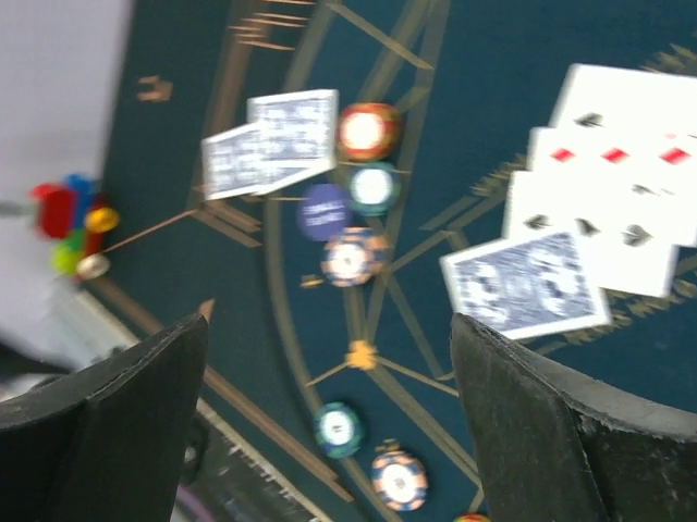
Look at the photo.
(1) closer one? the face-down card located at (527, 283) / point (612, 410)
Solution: point (612, 410)
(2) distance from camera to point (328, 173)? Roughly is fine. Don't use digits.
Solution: thirty-nine centimetres
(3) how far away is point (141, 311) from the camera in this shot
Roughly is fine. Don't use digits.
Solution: fifty-seven centimetres
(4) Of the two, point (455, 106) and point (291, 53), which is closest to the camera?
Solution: point (455, 106)
